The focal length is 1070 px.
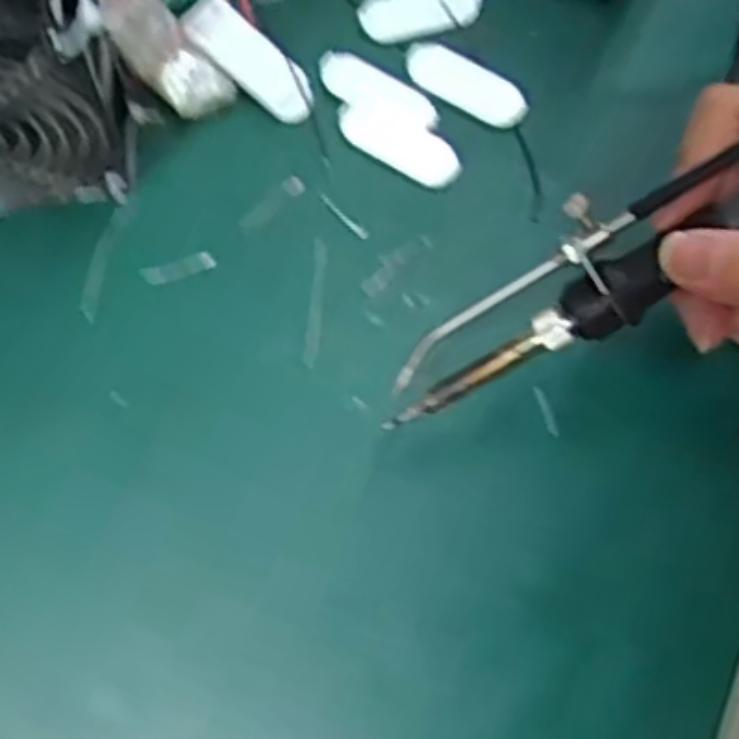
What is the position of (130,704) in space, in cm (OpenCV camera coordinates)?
(-8.3, 11.6, 37.2)

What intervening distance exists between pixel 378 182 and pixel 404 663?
18.2cm

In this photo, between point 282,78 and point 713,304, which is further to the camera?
point 282,78

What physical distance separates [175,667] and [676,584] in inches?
7.10

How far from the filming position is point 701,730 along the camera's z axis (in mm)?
382

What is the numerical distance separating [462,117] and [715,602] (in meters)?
0.20

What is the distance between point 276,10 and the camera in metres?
0.43

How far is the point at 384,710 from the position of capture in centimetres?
37.4

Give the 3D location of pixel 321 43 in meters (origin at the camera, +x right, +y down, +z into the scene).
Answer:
(-0.020, -0.134, 0.431)

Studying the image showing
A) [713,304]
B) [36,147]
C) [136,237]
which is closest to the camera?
[713,304]

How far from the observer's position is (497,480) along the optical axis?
1.306ft

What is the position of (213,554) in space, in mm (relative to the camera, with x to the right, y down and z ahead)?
(-56, 66, 384)

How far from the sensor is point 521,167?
0.42 metres

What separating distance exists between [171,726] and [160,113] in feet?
0.77

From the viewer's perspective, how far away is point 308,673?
375mm

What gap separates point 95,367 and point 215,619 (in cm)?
10.3

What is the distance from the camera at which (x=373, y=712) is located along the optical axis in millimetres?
374

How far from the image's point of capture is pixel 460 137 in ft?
1.40

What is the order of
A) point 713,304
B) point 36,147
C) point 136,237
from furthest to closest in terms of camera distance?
1. point 136,237
2. point 36,147
3. point 713,304

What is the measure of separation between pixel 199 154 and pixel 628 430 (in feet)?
0.65

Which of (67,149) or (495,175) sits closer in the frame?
(67,149)

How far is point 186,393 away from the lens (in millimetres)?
398

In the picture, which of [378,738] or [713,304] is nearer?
[713,304]
